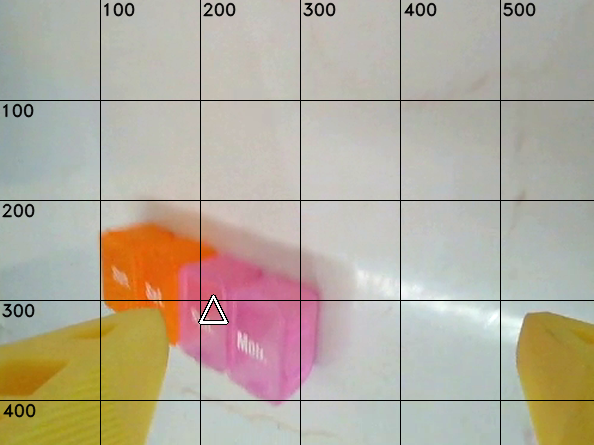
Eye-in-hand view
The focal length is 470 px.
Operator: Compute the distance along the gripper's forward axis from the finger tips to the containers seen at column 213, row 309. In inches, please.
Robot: 2.6 inches forward.
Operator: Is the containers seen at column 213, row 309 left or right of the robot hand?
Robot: The containers seen at column 213, row 309? left.
